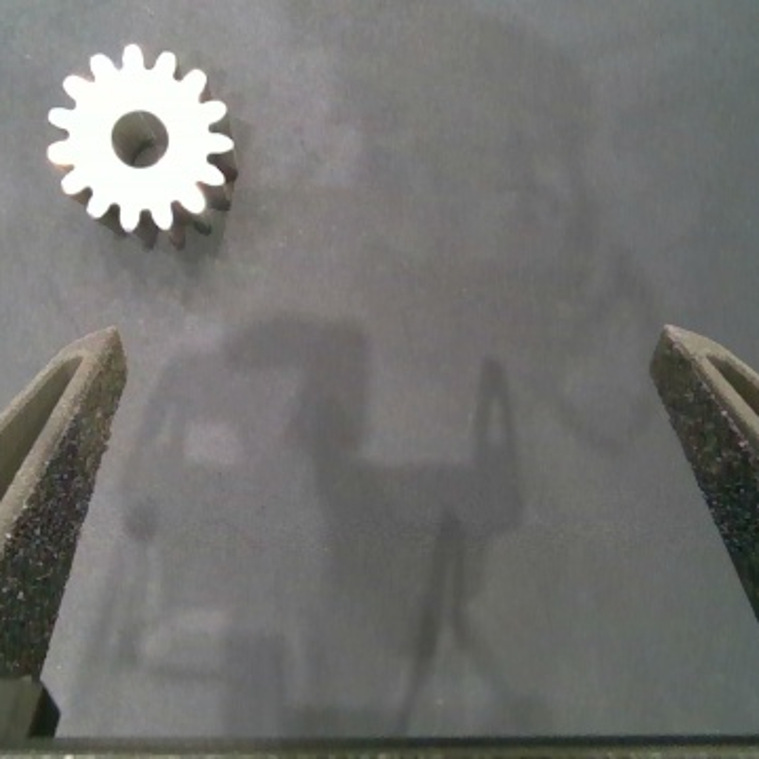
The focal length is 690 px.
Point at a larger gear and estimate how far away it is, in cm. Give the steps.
Pixel: (140, 144)
Endpoints: (64, 178), (213, 99)
Apparent span = √((213 - 64)² + (178 - 99)²) = 169 px
Physical span ≈ 4.7 cm
Depth = focal length × physical span / apparent span = 690 × 4.7 / 169 = 19.2 cm
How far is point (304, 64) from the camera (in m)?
0.221
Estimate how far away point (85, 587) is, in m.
0.225
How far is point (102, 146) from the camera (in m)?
0.190
